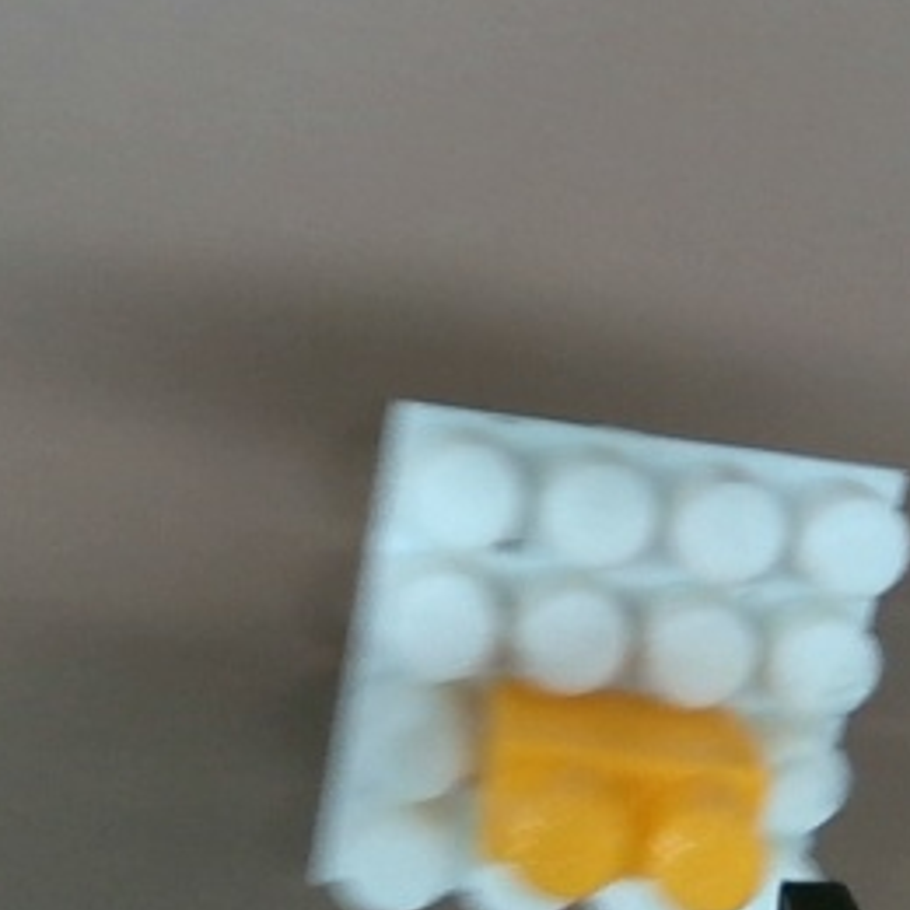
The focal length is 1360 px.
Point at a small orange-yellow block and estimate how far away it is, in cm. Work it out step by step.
Pixel: (607, 789)
Edges: (482, 777), (759, 821)
Apparent size = √((759 - 482)² + (821 - 777)²) = 280 px
True size ≈ 6.1 cm
Distance = focal length · true size / apparent size = 1360 · 6.1 / 280 = 29.6 cm
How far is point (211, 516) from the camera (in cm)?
32.3
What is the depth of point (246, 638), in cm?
33.3
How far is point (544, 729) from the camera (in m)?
0.308
